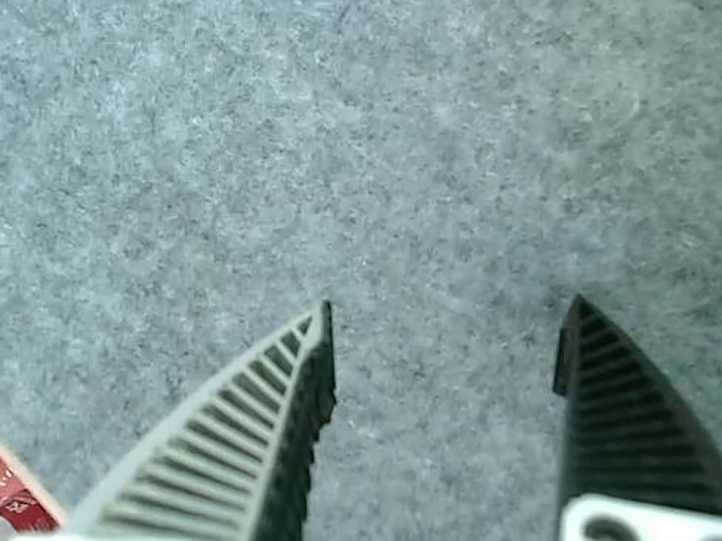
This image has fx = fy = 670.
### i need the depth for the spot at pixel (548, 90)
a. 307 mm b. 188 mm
b. 188 mm

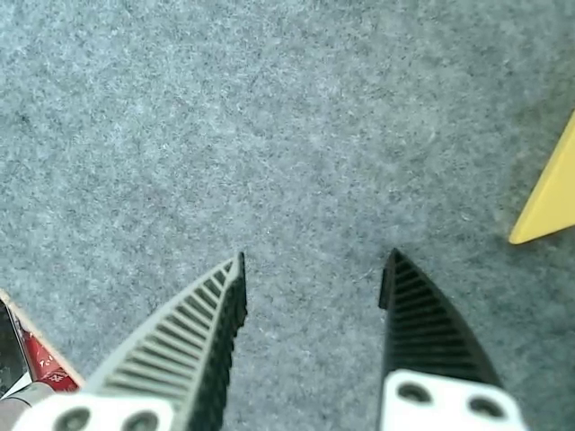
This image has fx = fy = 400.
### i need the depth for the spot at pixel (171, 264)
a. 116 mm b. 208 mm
b. 208 mm

